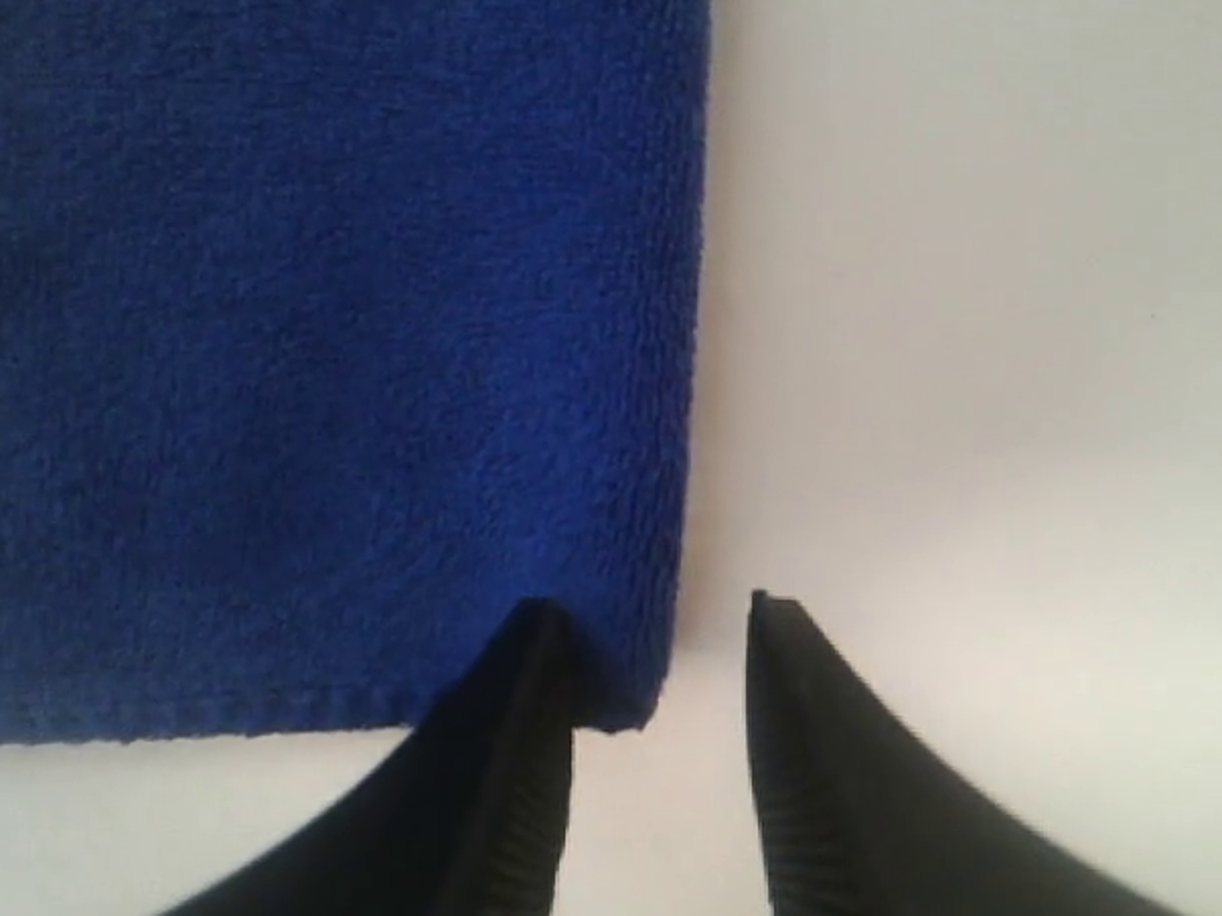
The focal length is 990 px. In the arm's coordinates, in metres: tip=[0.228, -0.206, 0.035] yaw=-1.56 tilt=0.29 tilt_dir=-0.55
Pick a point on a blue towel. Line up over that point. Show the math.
Blue towel: pixel (349, 225)
Where the gripper would land: (658, 670)
Gap right in the image ~ -0.035 m
Gap up in the image ~ 0.052 m
Image right, in the arm's axes = (cos(yaw), sin(yaw)) = (cos(-1.56), sin(-1.56)) = (0.011, -1.000)
Image up, in the arm's axes = (-sin(yaw), cos(yaw)) = (1.000, 0.011)
Move = gap right * image right + gap up * image up = -0.035 * (0.011, -1.000) + 0.052 * (1.000, 0.011) = (0.052, 0.036) m
Goal = tip + move = (0.228, -0.206) + (0.052, 0.036) = (0.280, -0.170) m
Distance to move = sqrt(0.052**2 + 0.036**2) = 0.063 m
Lined up to begin with (within 0.02 m)? 0.063 >= 0.02, so no
